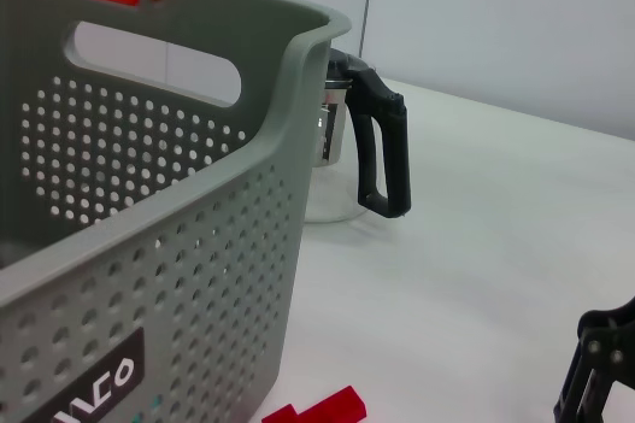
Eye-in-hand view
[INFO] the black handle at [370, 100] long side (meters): 0.109
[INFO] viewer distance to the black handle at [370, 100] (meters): 0.515
